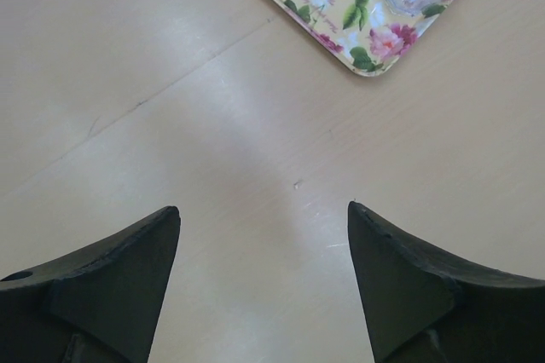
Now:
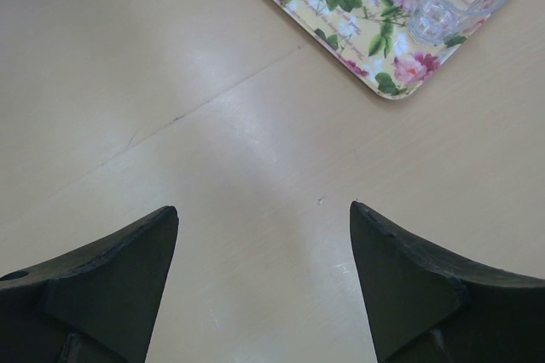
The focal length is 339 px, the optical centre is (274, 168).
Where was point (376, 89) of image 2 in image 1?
[351, 65]
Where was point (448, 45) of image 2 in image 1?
[426, 15]
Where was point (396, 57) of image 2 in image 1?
[371, 29]
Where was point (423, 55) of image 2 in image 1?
[400, 27]
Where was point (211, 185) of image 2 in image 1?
[181, 173]
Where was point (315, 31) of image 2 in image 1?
[285, 3]
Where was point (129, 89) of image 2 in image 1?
[85, 73]
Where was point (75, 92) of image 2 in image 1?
[24, 77]
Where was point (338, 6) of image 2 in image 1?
out of view
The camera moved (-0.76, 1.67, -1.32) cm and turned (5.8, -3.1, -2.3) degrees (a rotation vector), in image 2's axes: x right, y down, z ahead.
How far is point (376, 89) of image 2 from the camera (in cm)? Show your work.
Same point in image 1: (351, 65)
Lens distortion: small
Corrected for the turn = (351, 65) rotated by (-5.8, 3.1, 2.3) degrees = (372, 104)
Shift in y = 104 - 89 = 15 px
Pixels from centre = 104 - 168 = -64 px
Depth = (focal length * move down - pixels from centre * move ahead) / shift = (339 * 1.67 - (-64) * (-1.32)) / 15 = (566.13 - 84.48) / 15 = 481.65 / 15 = 32.1 cm
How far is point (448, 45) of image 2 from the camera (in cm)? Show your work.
Same point in image 1: (426, 15)
Lens distortion: small
Corrected for the turn = (426, 15) rotated by (-5.8, 3.1, 2.3) degrees = (447, 58)
Shift in y = 58 - 45 = 13 px
Pixels from centre = 58 - 168 = -110 px
Depth = (focal length * move down - pixels from centre * move ahead) / shift = (339 * 1.67 - (-110) * (-1.32)) / 13 = (566.13 - 145.2) / 13 = 420.93 / 13 = 32.4 cm
